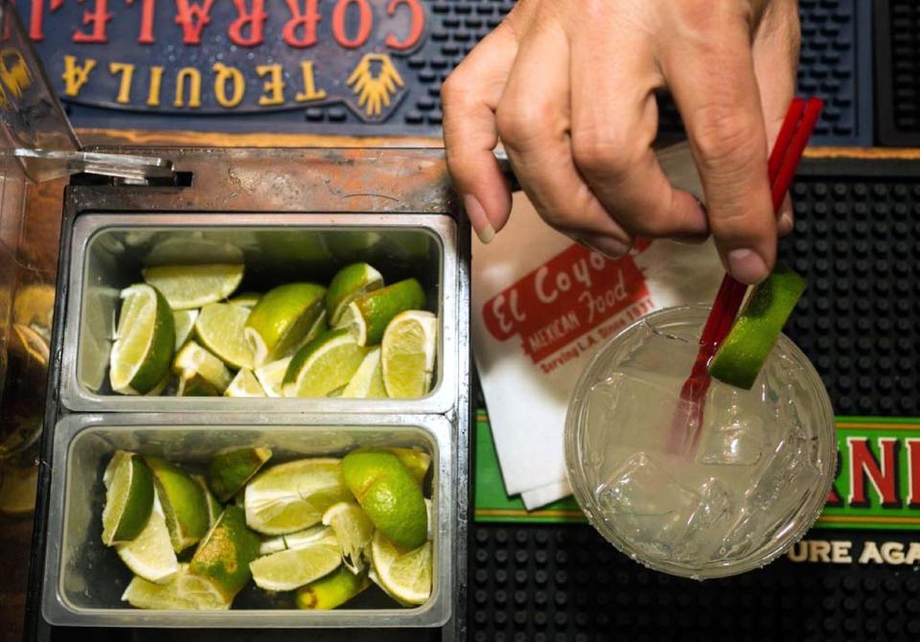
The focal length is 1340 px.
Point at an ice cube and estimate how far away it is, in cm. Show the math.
Location: (664, 511)
Endpoints: (601, 485), (724, 535)
Size in the image = sqrt((724 - 601)**2 + (535 - 485)**2) = 133 px
True size ~ 4.3 cm
Depth = focal length * true size / size in the image = 1340 * 4.3 / 133 = 43.3 cm
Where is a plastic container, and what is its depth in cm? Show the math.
Location: (195, 442)
Endpoints: (48, 522), (453, 502)
Size in the image = sqrt((453 - 48)**2 + (522 - 502)**2) = 405 px
True size ~ 13.5 cm
Depth = focal length * true size / size in the image = 1340 * 13.5 / 405 = 44.7 cm
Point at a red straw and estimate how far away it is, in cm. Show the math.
Location: (734, 287)
Endpoints: (674, 448), (812, 98)
Size in the image = sqrt((812 - 674)**2 + (448 - 98)**2) = 376 px
True size ~ 11.5 cm
Depth = focal length * true size / size in the image = 1340 * 11.5 / 376 = 41.0 cm
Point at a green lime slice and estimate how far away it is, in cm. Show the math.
Location: (757, 329)
Endpoints: (724, 382), (792, 270)
Size in the image = sqrt((792 - 724)**2 + (382 - 270)**2) = 131 px
True size ~ 3.9 cm
Depth = focal length * true size / size in the image = 1340 * 3.9 / 131 = 39.9 cm
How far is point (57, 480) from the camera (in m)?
0.439
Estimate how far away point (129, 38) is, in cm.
54.7
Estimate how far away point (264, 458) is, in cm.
45.8
